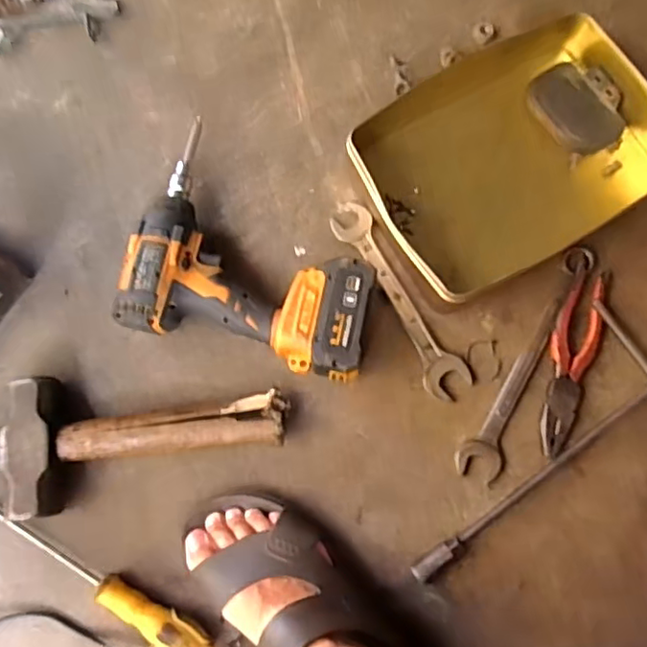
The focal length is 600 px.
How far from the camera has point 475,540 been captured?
572 millimetres

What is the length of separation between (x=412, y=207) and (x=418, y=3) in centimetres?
26.4

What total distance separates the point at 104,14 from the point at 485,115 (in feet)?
1.499

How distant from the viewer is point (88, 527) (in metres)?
0.567

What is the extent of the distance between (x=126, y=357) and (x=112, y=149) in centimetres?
23.6

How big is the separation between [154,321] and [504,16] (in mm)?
545

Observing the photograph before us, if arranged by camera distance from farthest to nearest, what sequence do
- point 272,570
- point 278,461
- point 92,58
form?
point 92,58 > point 278,461 > point 272,570

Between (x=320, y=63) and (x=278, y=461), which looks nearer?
(x=278, y=461)

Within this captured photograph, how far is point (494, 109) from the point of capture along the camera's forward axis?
0.623 metres

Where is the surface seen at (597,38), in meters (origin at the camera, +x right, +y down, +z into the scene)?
(0.298, -0.310, 0.643)

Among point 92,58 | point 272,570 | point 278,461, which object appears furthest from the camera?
point 92,58

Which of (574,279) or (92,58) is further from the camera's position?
(92,58)

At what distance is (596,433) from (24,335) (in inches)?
22.63

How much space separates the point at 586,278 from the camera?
61.2cm

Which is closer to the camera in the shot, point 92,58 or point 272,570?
point 272,570

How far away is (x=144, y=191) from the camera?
65.0 cm

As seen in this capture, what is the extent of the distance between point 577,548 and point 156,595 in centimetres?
38.7

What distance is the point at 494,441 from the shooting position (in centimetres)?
58.7

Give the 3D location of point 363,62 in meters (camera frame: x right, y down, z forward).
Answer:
(0.047, -0.302, 0.682)

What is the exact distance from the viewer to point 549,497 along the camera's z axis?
1.906 feet

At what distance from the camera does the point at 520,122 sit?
2.091 ft

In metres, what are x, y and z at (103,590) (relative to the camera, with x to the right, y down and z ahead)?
(-0.193, 0.233, 0.538)

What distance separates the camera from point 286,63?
0.682 meters
